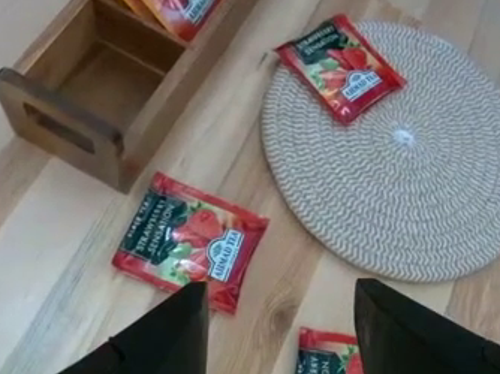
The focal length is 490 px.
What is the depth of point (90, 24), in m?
0.294
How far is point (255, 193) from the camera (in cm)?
31.0
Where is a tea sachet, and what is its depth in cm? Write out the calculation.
Position in the image: (190, 240)
Endpoints: (134, 219), (245, 266)
Span in pixels = sqrt((245 - 134)^2 + (266 - 219)^2) = 121 px
Physical span: about 7.1 cm
Depth = focal length * physical span / span in pixels = 490 * 7.1 / 121 = 28.8 cm
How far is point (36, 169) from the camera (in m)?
0.289
